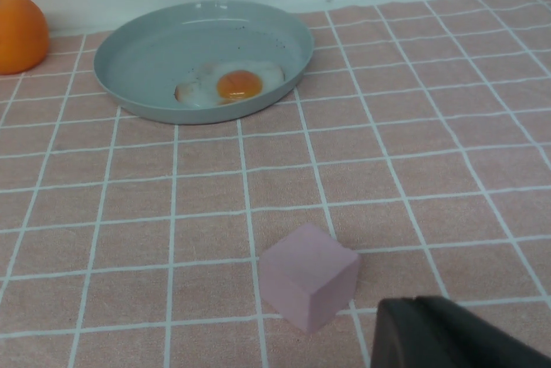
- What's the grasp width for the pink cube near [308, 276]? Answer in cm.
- Approximately 4.8 centimetres
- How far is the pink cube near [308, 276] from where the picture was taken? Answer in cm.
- Approximately 25.0 centimetres
